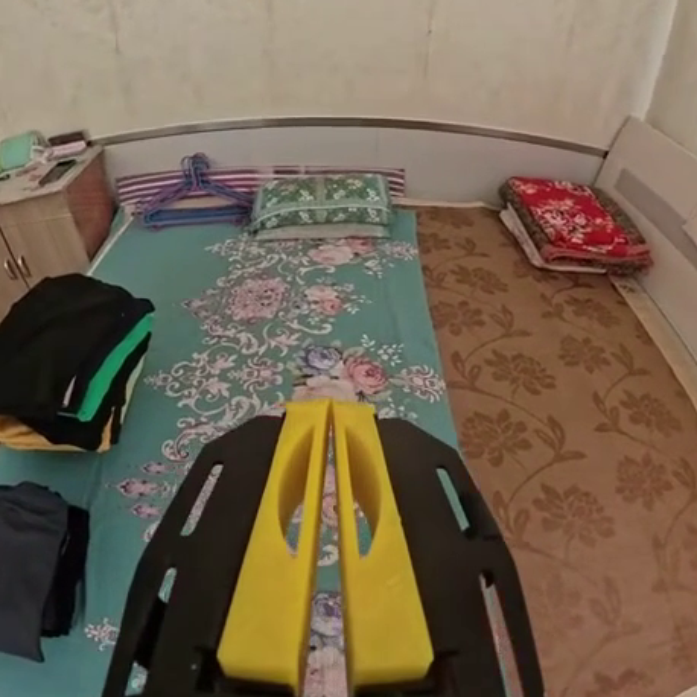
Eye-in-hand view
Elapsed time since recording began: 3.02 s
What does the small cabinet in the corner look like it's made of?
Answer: Wood or wood-effect board
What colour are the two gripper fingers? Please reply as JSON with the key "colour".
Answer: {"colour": "yellow"}
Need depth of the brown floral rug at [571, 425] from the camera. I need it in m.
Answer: Its depth is about 1.30 m.
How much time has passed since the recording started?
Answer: 3.02 s have passed since the recording began.
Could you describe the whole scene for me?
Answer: This is a simple sleeping area with floral coverings spread side by side against a pale wall. Piles of folded clothes sit on the left, with hangers and a pillow towards the back and some folded fabric on the right. A gripper reaches in from the bottom of the view, and a small cabinet stands in the left corner.
